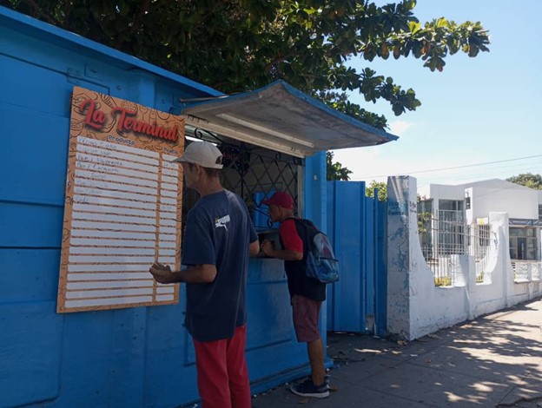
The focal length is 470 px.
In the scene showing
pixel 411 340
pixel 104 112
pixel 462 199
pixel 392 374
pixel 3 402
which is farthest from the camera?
pixel 462 199

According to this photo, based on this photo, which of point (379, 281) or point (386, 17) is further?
point (379, 281)

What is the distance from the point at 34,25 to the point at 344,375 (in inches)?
164

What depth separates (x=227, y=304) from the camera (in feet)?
8.56

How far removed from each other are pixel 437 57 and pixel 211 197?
4922 millimetres

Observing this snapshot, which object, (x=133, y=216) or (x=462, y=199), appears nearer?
(x=133, y=216)

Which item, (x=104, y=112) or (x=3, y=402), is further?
(x=104, y=112)

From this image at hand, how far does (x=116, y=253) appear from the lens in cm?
308

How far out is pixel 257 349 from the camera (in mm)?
4246

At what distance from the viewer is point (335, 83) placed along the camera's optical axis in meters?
6.77

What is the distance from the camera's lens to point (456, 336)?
23.3ft

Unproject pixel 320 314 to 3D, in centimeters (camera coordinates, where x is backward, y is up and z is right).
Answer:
(-500, -119, 54)

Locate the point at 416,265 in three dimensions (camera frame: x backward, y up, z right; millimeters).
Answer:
(-6711, -881, 2092)

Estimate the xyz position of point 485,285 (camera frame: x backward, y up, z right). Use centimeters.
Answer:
(-947, -165, 434)

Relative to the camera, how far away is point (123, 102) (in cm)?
317

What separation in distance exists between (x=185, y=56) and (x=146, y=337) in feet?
10.8

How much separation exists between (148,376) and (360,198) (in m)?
4.31

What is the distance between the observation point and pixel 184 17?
4.79 m

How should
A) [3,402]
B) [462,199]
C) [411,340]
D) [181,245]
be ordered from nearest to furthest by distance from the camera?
[3,402], [181,245], [411,340], [462,199]

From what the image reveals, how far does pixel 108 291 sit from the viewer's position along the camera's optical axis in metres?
3.03

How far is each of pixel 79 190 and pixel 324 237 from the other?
220cm

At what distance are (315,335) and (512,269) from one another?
29.8 ft

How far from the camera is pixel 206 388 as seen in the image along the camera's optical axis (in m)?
2.54
